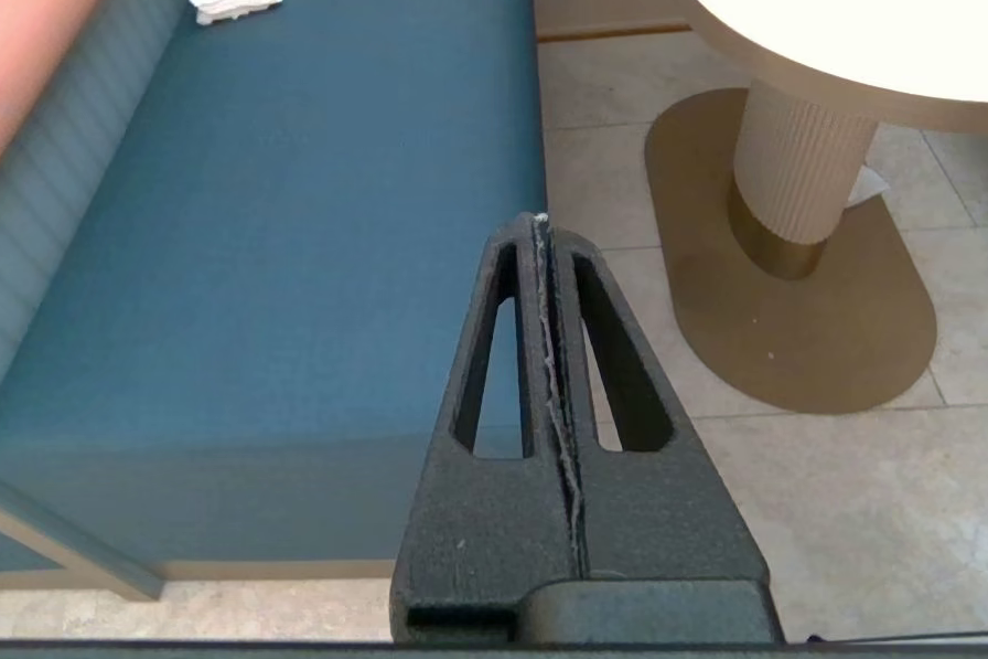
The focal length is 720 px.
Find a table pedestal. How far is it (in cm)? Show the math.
Pixel: (804, 309)
Edge pixels: (749, 92), (829, 412)
Apparent size = sqrt((829 - 749)^2 + (412 - 92)^2) = 330 px
Real size ≈ 48.6 cm
Depth = focal length * real size / apparent size = 720 * 48.6 / 330 = 106.0 cm
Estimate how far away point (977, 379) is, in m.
1.058
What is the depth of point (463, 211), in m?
0.732
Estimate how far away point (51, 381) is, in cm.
67.3
